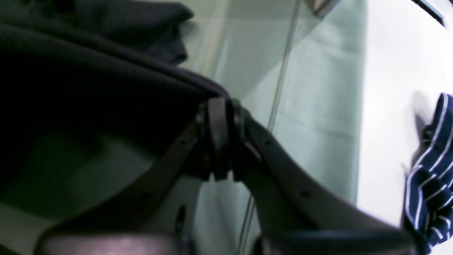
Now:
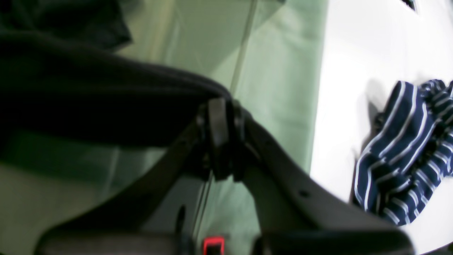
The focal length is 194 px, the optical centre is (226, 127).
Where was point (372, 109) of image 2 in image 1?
[419, 122]
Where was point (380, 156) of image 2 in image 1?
[430, 172]
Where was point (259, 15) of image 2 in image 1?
[299, 31]
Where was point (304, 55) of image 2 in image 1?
[344, 68]
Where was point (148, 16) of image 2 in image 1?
[201, 36]
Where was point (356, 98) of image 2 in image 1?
[401, 110]
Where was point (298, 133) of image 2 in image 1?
[342, 145]
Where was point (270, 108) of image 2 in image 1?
[313, 120]
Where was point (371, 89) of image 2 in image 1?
[416, 101]
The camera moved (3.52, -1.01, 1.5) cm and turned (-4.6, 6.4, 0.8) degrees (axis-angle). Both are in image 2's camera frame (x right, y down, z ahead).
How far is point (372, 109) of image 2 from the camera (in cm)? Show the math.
Match in image 1: (419, 122)
Lens distortion: small
Corrected for the turn = (419, 122) rotated by (4.6, -6.4, -0.8) degrees = (381, 105)
Shift in x = 381 - 372 = 9 px, too small to triangulate
Estimated depth ~ 42.0 cm
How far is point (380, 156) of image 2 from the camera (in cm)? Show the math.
Match in image 1: (430, 172)
Lens distortion: small
Corrected for the turn = (430, 172) rotated by (4.6, -6.4, -0.8) degrees = (387, 150)
Shift in x = 387 - 380 = 7 px, too small to triangulate
Estimated depth ~ 36.3 cm
